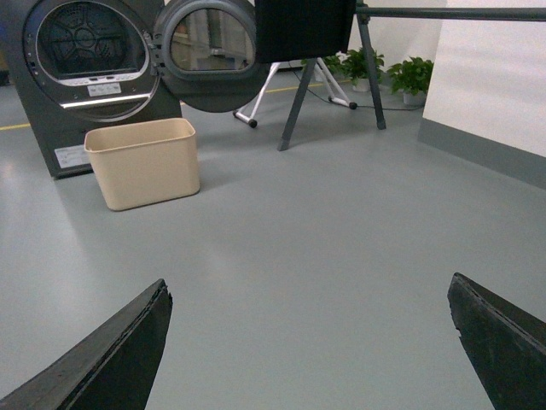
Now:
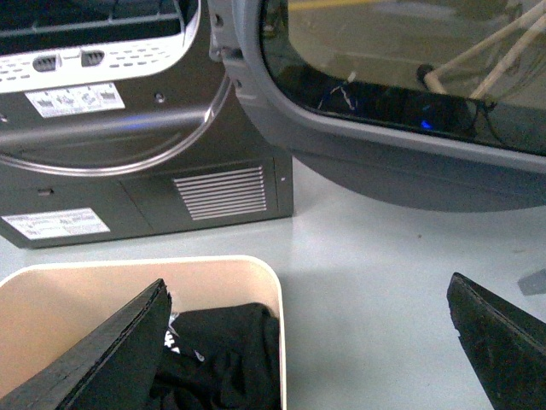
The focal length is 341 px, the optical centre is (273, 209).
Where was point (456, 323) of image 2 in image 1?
on the gripper
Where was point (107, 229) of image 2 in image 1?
hidden
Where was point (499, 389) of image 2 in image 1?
on the gripper
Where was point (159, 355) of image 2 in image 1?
on the gripper
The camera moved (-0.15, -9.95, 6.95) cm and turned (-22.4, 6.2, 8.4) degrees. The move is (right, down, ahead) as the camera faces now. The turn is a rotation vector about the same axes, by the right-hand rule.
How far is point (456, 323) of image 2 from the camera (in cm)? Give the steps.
Same point in image 1: it moves with the camera, so can't triangulate
Depth by eye ≈ 9.5 cm
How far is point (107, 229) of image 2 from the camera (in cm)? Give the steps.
Same point in image 1: hidden, so can't triangulate
Depth by eye ≈ 69.4 cm
